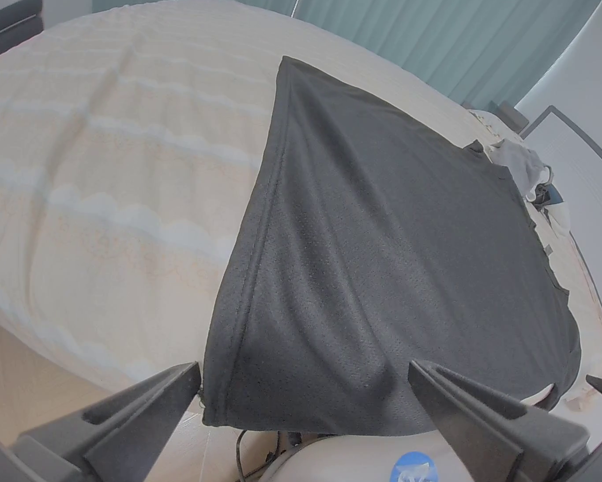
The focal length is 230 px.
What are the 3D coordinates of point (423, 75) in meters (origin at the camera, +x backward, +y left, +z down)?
(-1.286, -0.841, -1.162)

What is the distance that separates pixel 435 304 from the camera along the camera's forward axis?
6.05 inches

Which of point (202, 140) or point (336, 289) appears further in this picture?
point (202, 140)

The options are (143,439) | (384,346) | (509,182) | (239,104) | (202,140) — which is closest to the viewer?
(143,439)

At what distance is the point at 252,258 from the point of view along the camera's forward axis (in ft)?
0.397

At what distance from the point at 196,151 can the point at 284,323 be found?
13.2cm

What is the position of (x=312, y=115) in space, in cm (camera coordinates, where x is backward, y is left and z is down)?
(-22.9, -1.2, -13.4)

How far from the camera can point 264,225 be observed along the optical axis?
135mm

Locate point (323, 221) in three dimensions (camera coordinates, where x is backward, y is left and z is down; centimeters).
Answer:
(-15.0, -1.5, -1.3)

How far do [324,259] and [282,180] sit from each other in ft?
0.221

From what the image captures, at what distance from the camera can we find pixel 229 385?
0.092 m

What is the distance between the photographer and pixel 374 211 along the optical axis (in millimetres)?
180

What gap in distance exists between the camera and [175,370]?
0.249ft

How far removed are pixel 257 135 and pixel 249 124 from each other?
0.70 inches

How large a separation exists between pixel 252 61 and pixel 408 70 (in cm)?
157.3

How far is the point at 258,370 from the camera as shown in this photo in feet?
0.326

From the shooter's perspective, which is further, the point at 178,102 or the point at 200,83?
the point at 200,83

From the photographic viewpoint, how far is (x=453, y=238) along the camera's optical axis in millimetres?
211

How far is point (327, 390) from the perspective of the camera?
0.104 m

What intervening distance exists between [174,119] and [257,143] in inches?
2.86

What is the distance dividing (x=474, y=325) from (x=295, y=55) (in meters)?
0.512

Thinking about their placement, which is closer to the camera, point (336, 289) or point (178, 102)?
point (336, 289)

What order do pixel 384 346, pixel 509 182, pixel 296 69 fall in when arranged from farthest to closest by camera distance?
pixel 509 182 > pixel 296 69 > pixel 384 346
